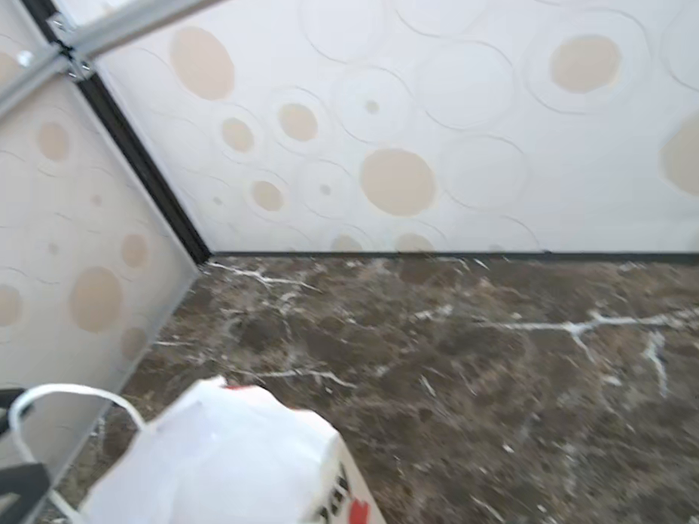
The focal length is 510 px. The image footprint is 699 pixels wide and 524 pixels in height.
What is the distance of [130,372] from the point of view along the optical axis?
33.57 inches

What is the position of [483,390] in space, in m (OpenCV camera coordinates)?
(0.135, 0.128, 0.577)

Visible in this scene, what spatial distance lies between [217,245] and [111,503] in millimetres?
675

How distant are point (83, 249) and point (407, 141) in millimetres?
531

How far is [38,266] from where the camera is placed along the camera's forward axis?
2.296 feet

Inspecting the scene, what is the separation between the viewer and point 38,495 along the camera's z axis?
21.7 cm

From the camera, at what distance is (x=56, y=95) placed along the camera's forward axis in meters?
0.72

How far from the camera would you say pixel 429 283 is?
710 mm

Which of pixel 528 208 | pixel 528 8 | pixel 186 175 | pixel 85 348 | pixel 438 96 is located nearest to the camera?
pixel 528 8

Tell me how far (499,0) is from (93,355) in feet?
2.40

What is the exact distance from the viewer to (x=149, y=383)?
0.75 meters

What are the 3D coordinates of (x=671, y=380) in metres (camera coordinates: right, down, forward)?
(0.284, 0.101, 0.530)

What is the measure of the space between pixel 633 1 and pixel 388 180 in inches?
12.44

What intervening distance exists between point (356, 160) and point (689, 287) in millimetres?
387

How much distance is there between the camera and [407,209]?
0.75 m

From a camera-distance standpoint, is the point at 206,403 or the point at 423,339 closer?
the point at 206,403

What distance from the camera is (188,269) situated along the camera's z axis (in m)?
0.98

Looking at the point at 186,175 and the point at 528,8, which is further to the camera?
the point at 186,175

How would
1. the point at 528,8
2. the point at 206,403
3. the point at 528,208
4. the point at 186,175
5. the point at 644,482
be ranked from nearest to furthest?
the point at 206,403
the point at 644,482
the point at 528,8
the point at 528,208
the point at 186,175

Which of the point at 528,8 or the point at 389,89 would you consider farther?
the point at 389,89

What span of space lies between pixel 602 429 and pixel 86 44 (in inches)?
30.90

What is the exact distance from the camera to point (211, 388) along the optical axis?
355mm

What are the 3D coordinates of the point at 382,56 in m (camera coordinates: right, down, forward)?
(0.033, -0.223, 0.609)
